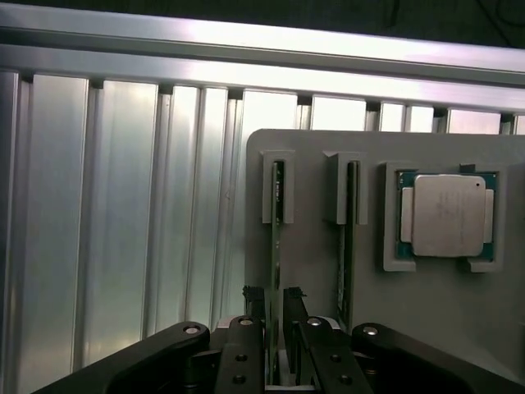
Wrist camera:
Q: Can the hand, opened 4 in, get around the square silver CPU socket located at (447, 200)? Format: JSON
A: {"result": true}
